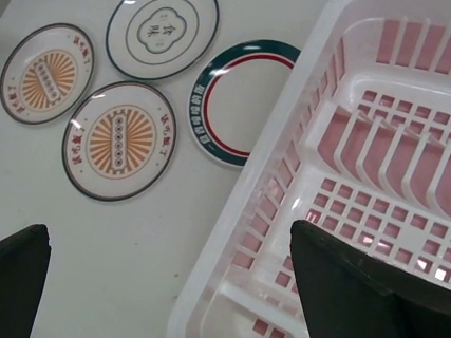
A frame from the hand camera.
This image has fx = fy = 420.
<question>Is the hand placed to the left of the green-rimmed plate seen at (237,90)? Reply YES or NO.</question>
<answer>YES.</answer>
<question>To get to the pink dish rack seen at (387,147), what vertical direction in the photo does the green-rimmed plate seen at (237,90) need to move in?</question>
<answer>Down.</answer>
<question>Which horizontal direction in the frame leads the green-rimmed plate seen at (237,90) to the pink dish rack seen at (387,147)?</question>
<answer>Right.</answer>
